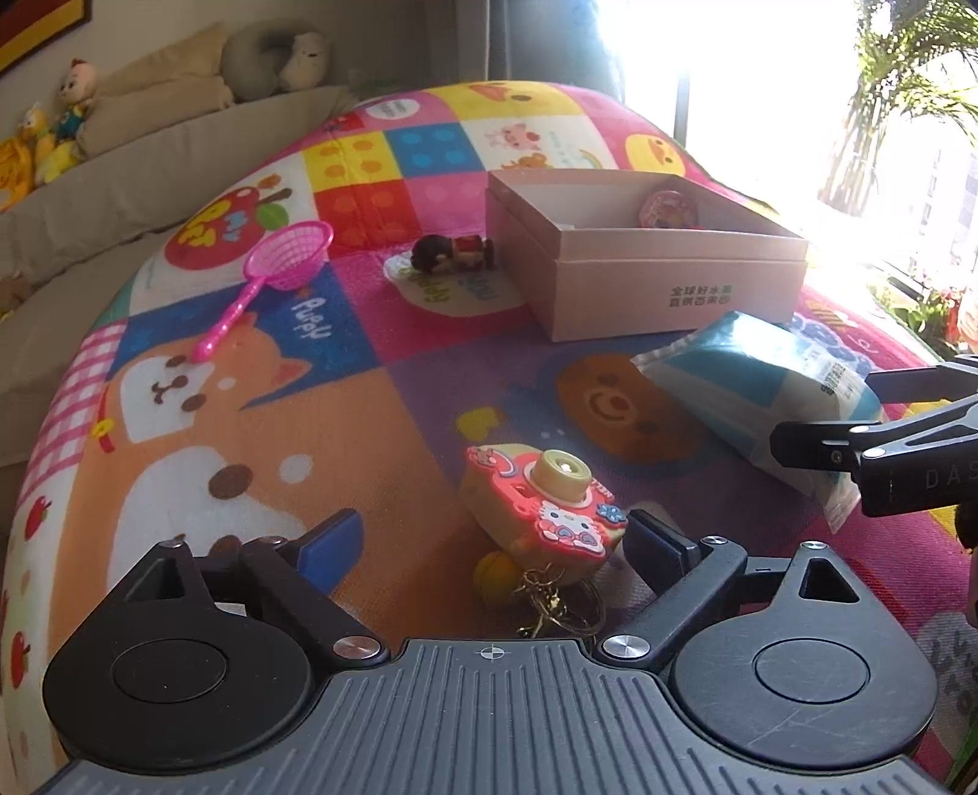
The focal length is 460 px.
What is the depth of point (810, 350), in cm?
17.5
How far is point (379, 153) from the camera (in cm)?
44.2
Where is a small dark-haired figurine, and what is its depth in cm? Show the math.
Location: (433, 255)
Edge pixels: (411, 254), (492, 251)
Size in pixels = √((492 - 411)² + (254 - 251)²) = 81 px
True size ≈ 6.2 cm
Depth = focal length · true size / size in pixels = 460 · 6.2 / 81 = 35.2 cm
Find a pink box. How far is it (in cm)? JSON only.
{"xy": [592, 274], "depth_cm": 23.3}
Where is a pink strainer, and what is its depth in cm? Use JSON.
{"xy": [286, 260], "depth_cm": 33.2}
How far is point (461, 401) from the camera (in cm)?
22.1
